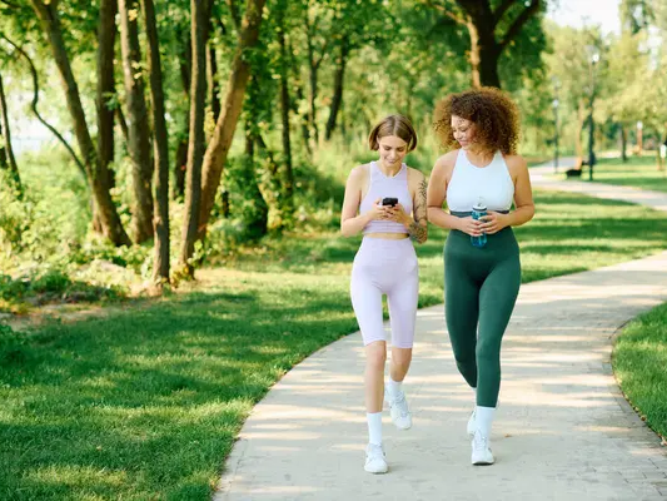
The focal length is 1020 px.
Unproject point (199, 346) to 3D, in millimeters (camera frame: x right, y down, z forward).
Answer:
(-1222, 874, 9321)

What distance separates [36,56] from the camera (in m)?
24.9

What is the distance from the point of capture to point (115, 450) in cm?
592

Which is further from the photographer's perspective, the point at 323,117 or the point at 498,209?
the point at 323,117

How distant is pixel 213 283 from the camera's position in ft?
45.6

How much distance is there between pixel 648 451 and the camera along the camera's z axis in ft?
18.5

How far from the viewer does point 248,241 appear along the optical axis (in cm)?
1977

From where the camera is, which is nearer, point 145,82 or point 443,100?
point 443,100

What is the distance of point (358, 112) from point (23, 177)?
4334cm

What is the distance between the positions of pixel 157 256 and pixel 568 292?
526 centimetres

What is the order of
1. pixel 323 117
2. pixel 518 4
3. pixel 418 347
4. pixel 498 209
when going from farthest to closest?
pixel 323 117 → pixel 518 4 → pixel 418 347 → pixel 498 209

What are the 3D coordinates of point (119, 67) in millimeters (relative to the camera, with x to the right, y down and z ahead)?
(-4269, -3657, 20385)

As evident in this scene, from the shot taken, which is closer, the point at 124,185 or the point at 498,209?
the point at 498,209

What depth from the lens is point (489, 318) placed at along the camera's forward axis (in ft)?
17.9

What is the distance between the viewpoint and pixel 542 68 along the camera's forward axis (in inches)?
1233

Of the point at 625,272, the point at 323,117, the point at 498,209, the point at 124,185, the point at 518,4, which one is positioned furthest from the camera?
the point at 323,117

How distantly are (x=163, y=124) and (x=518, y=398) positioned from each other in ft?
24.5

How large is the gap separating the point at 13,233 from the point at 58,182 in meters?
3.63

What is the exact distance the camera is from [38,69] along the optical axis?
2616 cm

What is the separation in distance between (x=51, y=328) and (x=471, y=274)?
5.86m

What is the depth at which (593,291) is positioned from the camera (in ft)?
40.4

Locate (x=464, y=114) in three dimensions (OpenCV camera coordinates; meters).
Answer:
(0.72, -0.74, 5.54)

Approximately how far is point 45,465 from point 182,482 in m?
0.90
